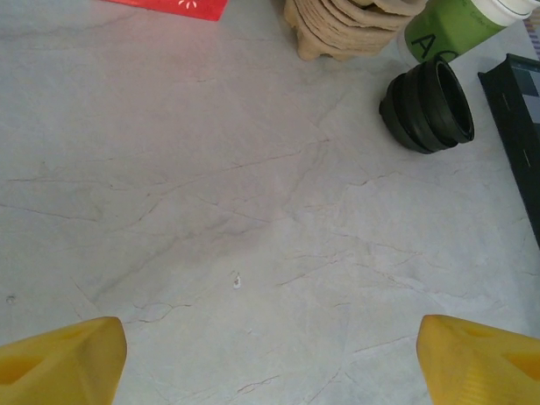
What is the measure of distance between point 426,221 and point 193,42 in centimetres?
28.1

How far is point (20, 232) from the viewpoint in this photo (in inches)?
8.02

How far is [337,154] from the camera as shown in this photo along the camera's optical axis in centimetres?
32.8

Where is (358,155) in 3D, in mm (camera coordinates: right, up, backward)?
(87, 46, -339)

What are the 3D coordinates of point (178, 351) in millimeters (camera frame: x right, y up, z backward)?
(-59, -97, -220)

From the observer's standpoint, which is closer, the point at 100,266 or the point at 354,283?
the point at 100,266

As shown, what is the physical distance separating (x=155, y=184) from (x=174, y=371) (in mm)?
126

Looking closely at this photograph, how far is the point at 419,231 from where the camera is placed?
342 mm

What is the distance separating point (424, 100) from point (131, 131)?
0.843 ft

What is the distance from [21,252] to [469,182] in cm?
43.2

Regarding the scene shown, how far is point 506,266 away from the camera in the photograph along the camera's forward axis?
1.253 feet

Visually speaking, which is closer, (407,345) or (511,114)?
(407,345)

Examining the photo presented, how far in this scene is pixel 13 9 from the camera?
0.793 feet

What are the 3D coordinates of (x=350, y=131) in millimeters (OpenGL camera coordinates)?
(80, 71, -344)

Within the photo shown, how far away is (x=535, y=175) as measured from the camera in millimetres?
420

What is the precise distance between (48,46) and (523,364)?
309 mm

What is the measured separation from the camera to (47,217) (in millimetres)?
212

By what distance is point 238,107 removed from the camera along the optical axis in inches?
11.68

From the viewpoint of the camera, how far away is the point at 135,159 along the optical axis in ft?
0.81

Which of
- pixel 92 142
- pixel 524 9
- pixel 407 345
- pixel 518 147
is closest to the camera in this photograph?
pixel 92 142

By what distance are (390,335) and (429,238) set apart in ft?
0.36

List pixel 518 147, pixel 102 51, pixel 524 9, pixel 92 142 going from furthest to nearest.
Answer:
pixel 518 147, pixel 524 9, pixel 102 51, pixel 92 142

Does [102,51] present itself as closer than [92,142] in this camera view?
No
